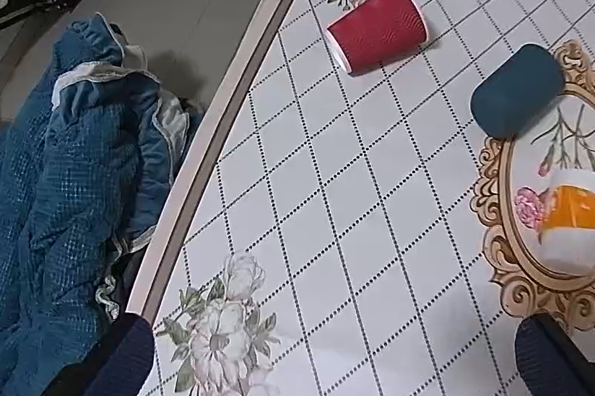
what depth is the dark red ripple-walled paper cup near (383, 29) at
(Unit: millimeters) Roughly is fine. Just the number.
486
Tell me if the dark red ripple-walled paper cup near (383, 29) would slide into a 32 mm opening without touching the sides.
No
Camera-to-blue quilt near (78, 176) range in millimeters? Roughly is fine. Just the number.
811
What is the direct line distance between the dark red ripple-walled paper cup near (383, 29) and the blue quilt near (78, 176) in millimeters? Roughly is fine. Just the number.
687
